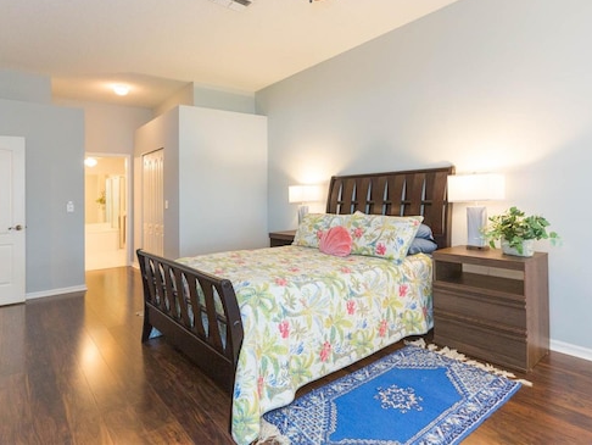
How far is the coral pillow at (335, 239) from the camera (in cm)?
323.0
